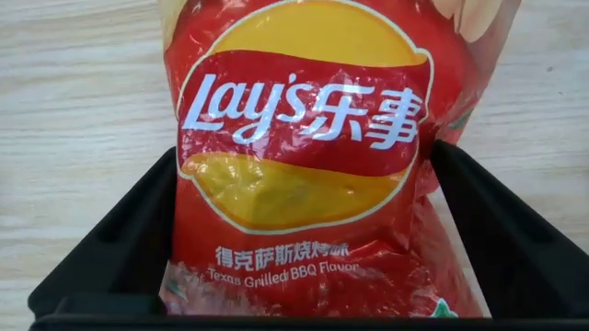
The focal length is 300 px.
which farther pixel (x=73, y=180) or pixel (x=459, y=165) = pixel (x=73, y=180)
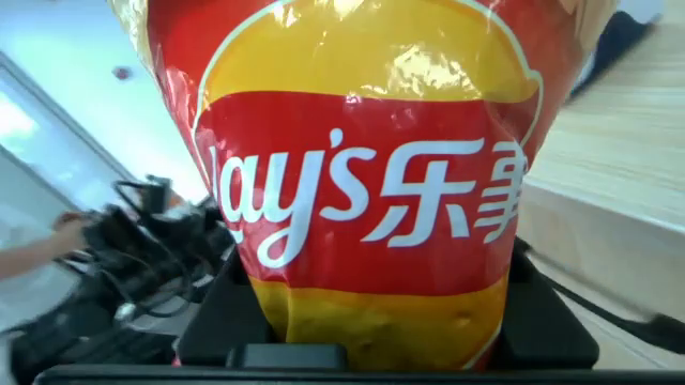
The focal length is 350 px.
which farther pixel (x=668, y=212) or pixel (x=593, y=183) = pixel (x=593, y=183)
